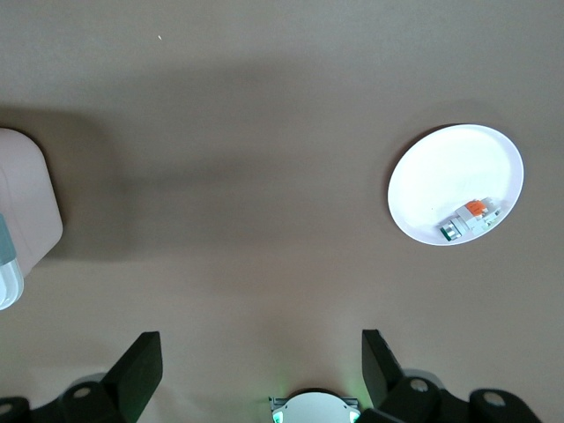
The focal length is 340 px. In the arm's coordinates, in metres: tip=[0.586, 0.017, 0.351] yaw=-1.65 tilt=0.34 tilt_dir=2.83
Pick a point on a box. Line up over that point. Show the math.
Box: at (26, 203)
Going straight down, the gripper lands at: (293, 146)
Error right in the image ≈ -0.352 m
Error up in the image ≈ -0.055 m
Image right, in the arm's axes = (cos(yaw), sin(yaw)) = (cos(-1.65), sin(-1.65)) = (-0.079, -0.997)
Image up, in the arm's axes = (-sin(yaw), cos(yaw)) = (0.997, -0.079)
Move = error right × image right + error up × image up = -0.352 × (-0.079, -0.997) + (-0.055) × (0.997, -0.079) = (-0.027, 0.355) m
New position = tip + move = (0.586, 0.017) + (-0.027, 0.355) = (0.559, 0.372) m
Length of the move = √((-0.027)² + 0.355²) = 0.356 m
Lined up before moving (within 0.02 m)? 0.356 ≥ 0.02, so no
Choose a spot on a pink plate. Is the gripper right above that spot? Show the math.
Pink plate: at (440, 181)
Going straight down, the gripper lands at: (293, 146)
Error right in the image ≈ 0.214 m
Error up in the image ≈ -0.050 m
Image right, in the arm's axes = (cos(yaw), sin(yaw)) = (cos(-1.65), sin(-1.65)) = (-0.079, -0.997)
Image up, in the arm's axes = (-sin(yaw), cos(yaw)) = (0.997, -0.079)
Move = error right × image right + error up × image up = 0.214 × (-0.079, -0.997) + (-0.050) × (0.997, -0.079) = (-0.067, -0.209) m
New position = tip + move = (0.586, 0.017) + (-0.067, -0.209) = (0.519, -0.192) m
Length of the move = √((-0.067)² + (-0.209)²) = 0.219 m
Lined up (within 0.02 m)? 0.219 ≥ 0.02, so no
